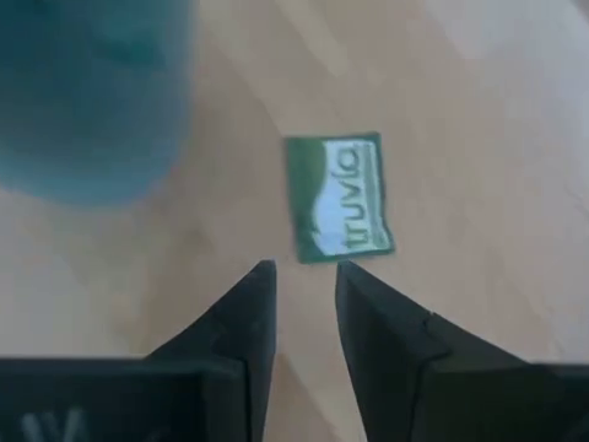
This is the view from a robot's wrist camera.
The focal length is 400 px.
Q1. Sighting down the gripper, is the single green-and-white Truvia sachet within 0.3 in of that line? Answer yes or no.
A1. No.

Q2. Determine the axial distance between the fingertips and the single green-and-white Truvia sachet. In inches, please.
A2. Around 2.3 in.

